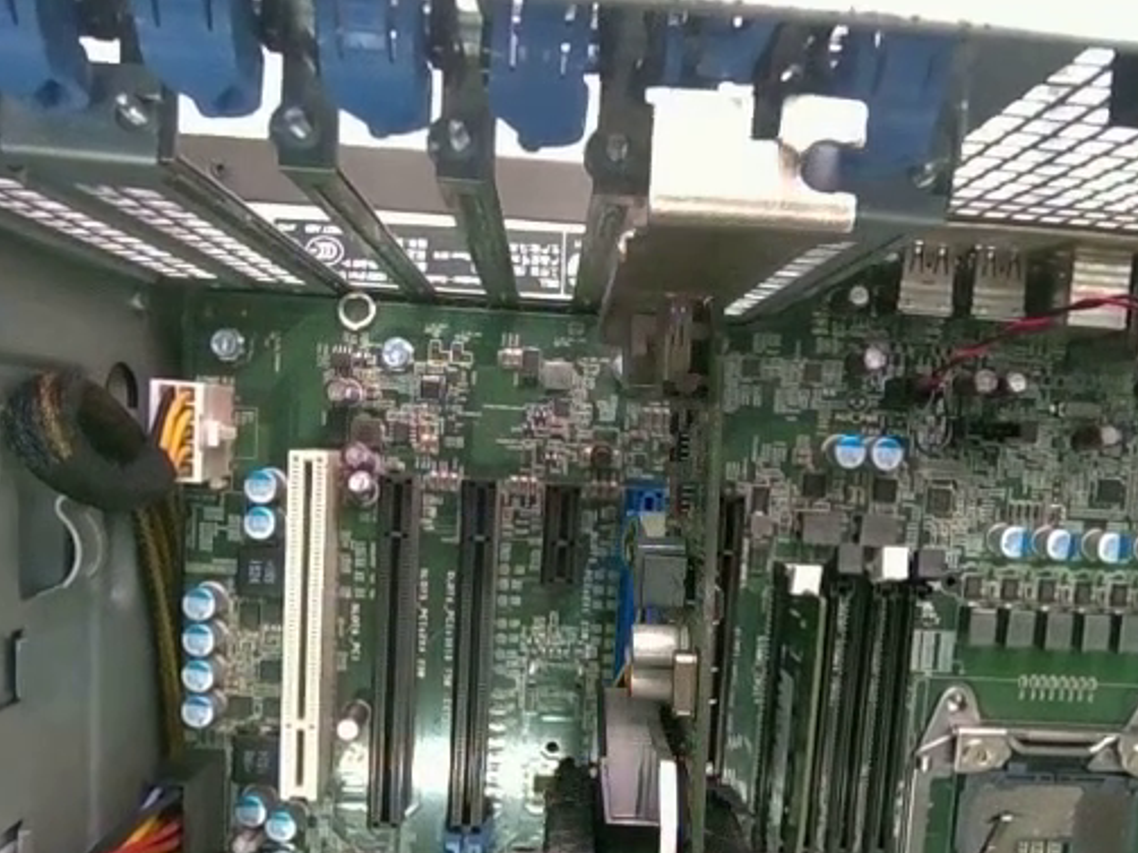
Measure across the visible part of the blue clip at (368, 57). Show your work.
Physical size: about 1.1 cm
Edge pixels: (324, 62), (423, 53)
Apparent size = sqrt((423 - 324)^2 + (62 - 53)^2) = 99 px
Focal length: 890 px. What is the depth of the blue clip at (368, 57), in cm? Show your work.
Depth = focal length * physical size / apparent size = 890 * 1.1 / 99 = 9.9 cm
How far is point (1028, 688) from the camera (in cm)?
23.7
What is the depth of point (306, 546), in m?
0.212
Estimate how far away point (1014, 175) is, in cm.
15.9
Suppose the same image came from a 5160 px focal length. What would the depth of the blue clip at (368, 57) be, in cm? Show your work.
Depth = focal length * physical size / apparent size = 5160 * 1.1 / 99 = 57.3 cm
